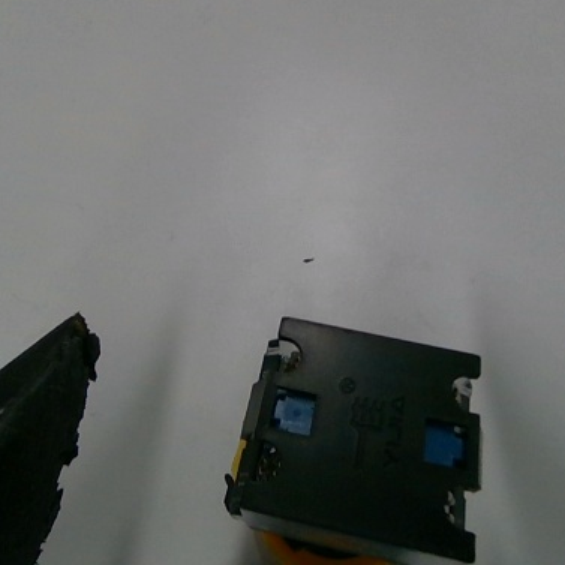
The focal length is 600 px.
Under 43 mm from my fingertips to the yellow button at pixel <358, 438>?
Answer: Yes
